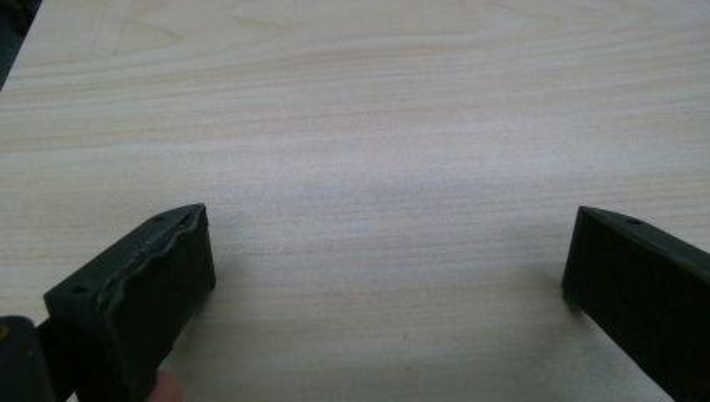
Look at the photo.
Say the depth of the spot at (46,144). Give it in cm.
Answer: 11.6 cm.
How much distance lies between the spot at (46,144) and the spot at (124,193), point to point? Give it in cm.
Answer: 3.5 cm.
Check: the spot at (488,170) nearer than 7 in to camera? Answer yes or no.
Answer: Yes.
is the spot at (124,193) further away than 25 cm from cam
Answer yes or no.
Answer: No.
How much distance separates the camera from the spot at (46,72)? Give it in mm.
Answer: 129 mm.
